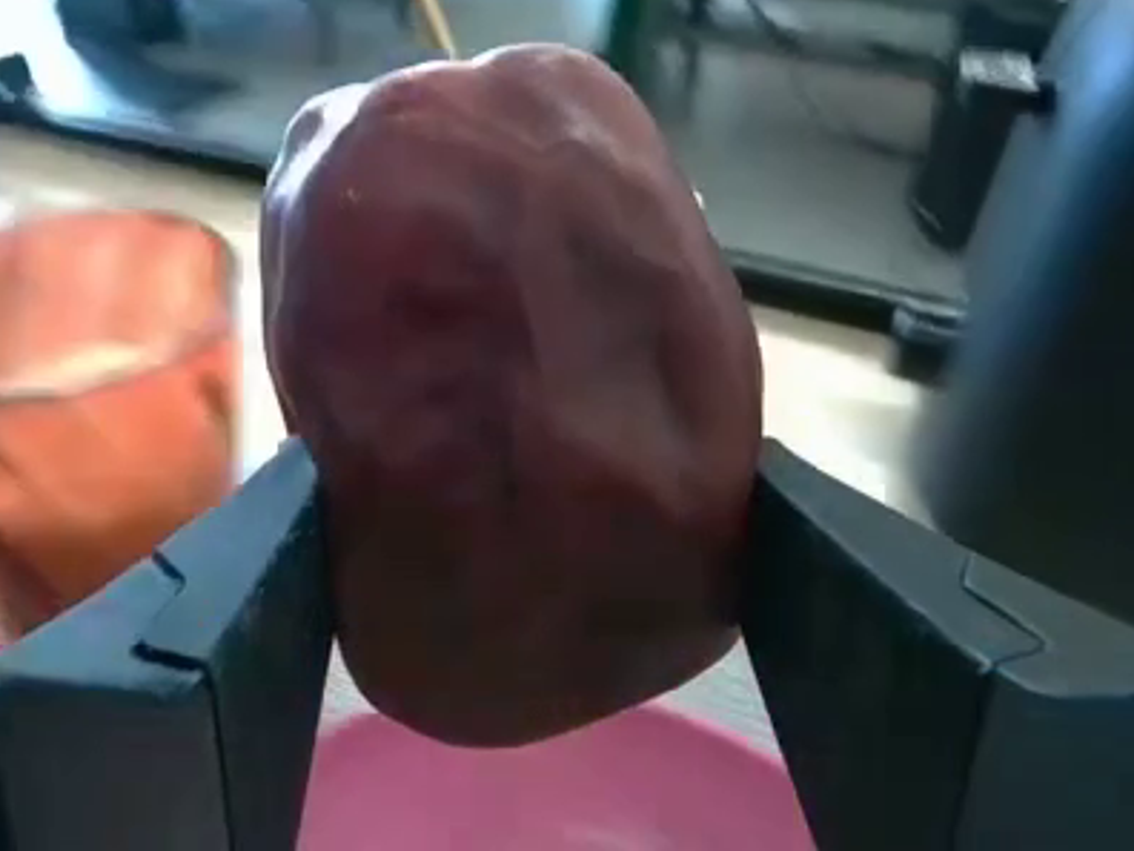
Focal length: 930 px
The estimated length of the dark red fruit is 7.3cm.
The estimated width of the dark red fruit is 4.9cm.
Along the camera's viewing axis, the dark red fruit is 9.1cm out.
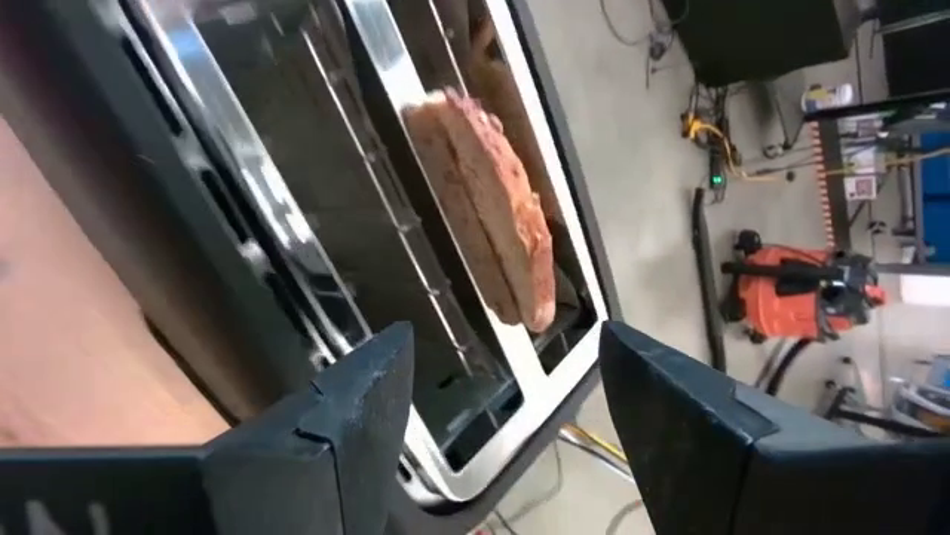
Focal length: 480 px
The estimated length of the brown toast slice is 8.3cm.
The estimated width of the brown toast slice is 2.6cm.
Along the camera's viewing axis, the brown toast slice is 14.1cm out.
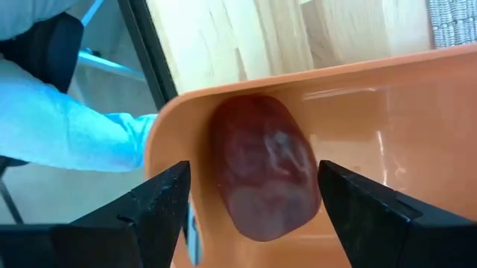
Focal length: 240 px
Along the camera's viewing axis, the dark red fruit is 11.9cm out.
